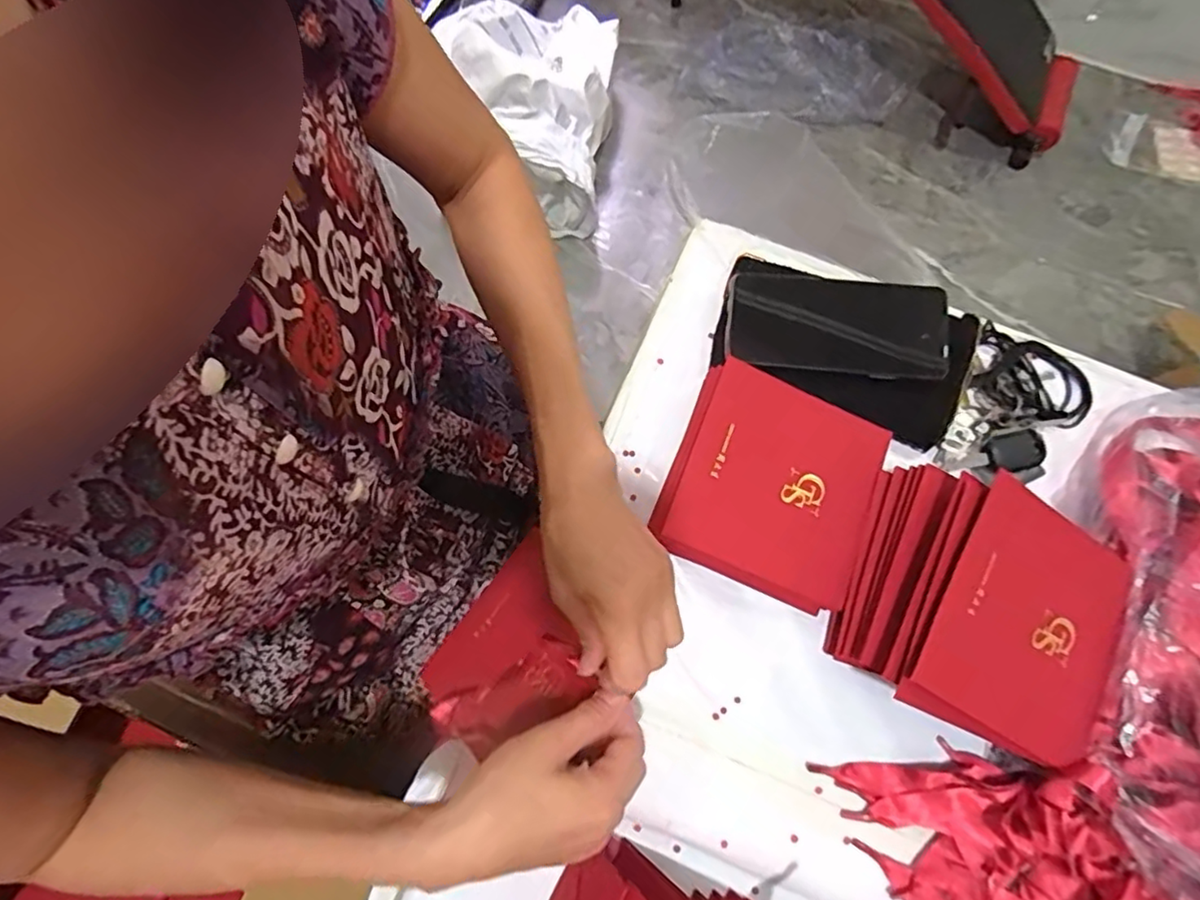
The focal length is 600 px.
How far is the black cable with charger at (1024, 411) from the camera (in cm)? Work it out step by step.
Edge pixels: (1031, 341), (1031, 481)
Actual size across the view ≈ 11.0 cm
Size in pixels = 481 − 341 = 140 px
Depth = focal length × actual size / size in pixels = 600 × 11.0 / 140 = 47.1 cm
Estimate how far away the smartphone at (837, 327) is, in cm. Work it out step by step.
Edge pixels: (727, 316), (948, 338)
Actual size across the view ≈ 17.5 cm
Size in pixels = √((948 − 727)² + (338 − 316)²) = 222 px
Depth = focal length × actual size / size in pixels = 600 × 17.5 / 222 = 47.3 cm
